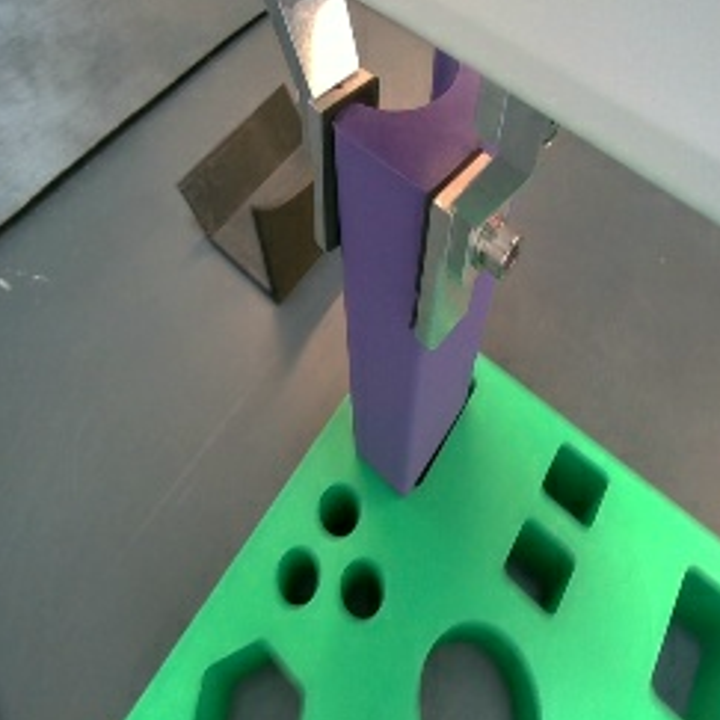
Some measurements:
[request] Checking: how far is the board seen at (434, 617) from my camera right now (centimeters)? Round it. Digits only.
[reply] 22
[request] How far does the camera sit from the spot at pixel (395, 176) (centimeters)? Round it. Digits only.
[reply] 12
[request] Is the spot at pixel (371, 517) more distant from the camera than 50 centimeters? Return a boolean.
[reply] false
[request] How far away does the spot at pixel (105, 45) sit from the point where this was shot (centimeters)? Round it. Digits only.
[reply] 43
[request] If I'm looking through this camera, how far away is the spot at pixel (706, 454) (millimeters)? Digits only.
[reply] 295
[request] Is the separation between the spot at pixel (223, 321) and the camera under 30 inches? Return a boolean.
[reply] true
